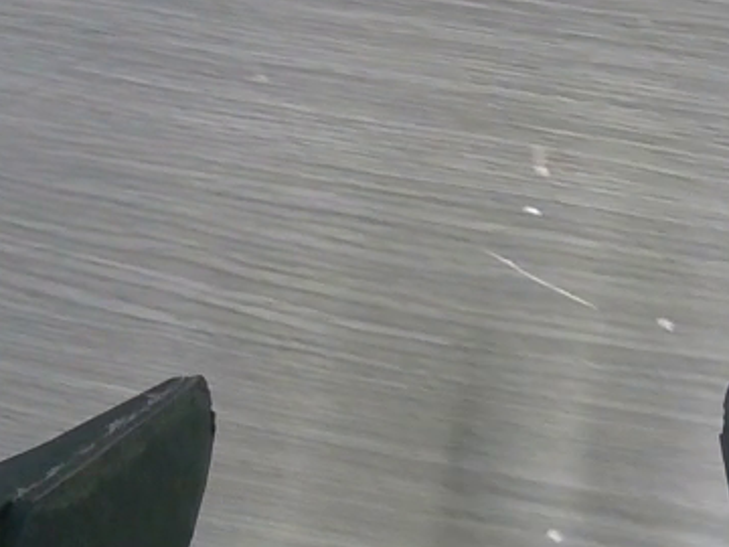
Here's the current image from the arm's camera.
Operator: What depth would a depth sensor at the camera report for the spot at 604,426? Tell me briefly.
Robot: Roughly 0.256 meters.
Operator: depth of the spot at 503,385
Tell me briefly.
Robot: It's about 0.265 meters away.
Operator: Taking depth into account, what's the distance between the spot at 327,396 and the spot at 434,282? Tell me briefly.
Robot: Looks like 0.049 meters.
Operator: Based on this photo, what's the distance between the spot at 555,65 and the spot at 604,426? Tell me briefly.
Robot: Best guess: 0.123 meters.
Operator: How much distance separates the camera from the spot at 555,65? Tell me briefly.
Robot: It's roughly 0.295 meters from the lens.
